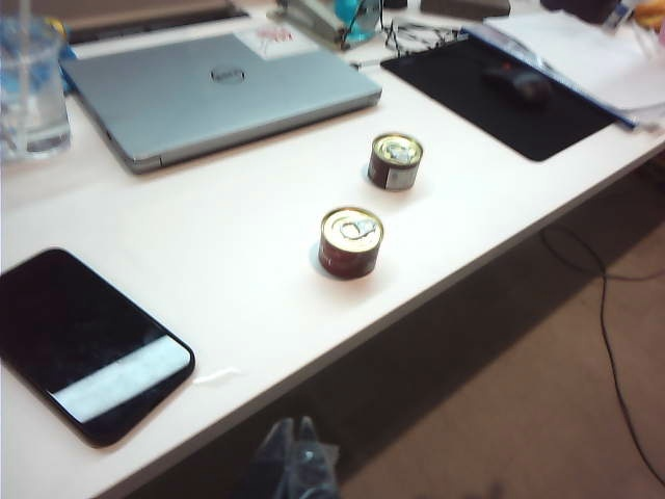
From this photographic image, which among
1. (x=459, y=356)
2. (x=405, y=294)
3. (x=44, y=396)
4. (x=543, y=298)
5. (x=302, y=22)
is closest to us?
(x=44, y=396)

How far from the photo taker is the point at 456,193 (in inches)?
20.04

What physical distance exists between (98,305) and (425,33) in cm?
69.2

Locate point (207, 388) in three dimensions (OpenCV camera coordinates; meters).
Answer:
(-0.092, 0.095, 0.325)

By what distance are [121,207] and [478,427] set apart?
952 mm

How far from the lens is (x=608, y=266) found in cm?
151.9

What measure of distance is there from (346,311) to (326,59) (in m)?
0.407

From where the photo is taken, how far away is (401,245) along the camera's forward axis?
445mm

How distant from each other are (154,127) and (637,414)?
126.4 cm

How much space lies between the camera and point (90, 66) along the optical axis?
1.854 feet

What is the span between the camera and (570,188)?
539mm

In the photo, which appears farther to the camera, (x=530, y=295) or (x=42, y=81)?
(x=530, y=295)

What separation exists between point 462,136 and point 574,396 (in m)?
0.888

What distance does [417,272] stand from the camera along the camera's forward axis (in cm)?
42.2

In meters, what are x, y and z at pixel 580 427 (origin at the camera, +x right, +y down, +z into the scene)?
(0.567, 0.420, 1.125)

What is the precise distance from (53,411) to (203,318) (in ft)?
0.364

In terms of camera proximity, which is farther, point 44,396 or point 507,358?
point 507,358

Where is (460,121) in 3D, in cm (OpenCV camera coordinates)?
(15.6, -16.9, 61.7)

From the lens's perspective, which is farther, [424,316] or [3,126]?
[424,316]

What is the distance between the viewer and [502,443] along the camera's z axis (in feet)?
3.536

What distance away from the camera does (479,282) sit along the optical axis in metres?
1.410

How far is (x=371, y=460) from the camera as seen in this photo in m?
1.018

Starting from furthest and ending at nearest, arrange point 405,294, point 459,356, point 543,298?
point 543,298
point 459,356
point 405,294
